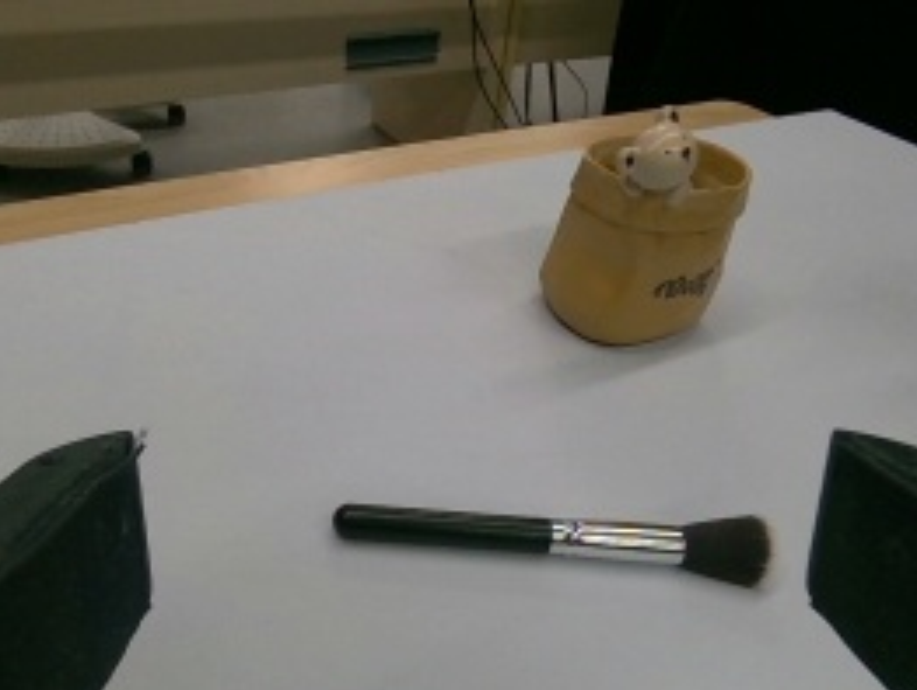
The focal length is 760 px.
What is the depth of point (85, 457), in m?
0.087
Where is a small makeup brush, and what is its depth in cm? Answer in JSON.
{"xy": [722, 548], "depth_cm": 25.5}
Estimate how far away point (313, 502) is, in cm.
27.5
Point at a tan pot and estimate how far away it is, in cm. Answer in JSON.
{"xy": [631, 260], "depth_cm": 33.2}
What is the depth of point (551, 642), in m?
0.237
